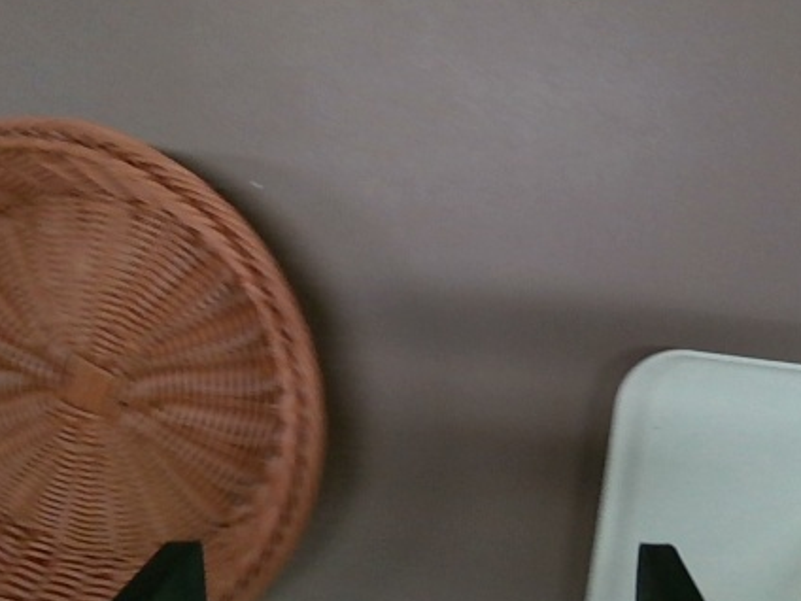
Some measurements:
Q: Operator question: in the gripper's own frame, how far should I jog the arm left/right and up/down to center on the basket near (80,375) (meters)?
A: You'd move 0.217 m to the left and 0.023 m down.
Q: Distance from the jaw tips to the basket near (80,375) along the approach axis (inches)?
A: About 10.1 in along the axis.
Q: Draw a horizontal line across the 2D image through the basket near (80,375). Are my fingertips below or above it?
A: The fingertips appear below the basket near (80,375) in the 2D image.
